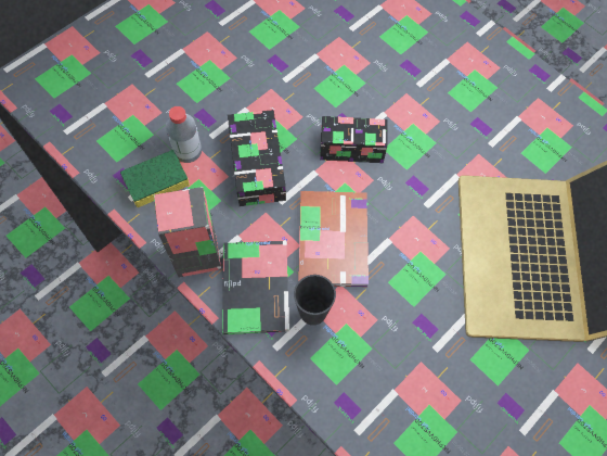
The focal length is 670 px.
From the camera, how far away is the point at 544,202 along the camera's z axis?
4.372ft

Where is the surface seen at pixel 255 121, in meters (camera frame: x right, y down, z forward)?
(-0.095, -0.211, 1.339)

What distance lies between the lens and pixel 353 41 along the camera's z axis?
1.502 meters

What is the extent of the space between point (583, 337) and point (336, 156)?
588 mm

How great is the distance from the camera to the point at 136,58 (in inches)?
57.98

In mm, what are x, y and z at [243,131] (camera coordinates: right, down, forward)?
(-117, -188, 1329)

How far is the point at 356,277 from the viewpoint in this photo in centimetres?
125.8

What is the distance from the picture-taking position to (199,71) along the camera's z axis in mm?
1462

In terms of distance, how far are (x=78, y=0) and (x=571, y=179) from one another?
3.638 feet

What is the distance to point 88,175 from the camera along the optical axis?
1.357 metres

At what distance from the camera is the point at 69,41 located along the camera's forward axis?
1.487 m

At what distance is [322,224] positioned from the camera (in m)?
1.301

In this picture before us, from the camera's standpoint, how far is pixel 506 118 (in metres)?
1.426

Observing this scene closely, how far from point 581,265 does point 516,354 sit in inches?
8.67

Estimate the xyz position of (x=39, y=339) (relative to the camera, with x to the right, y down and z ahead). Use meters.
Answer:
(-0.833, 0.352, 2.187)
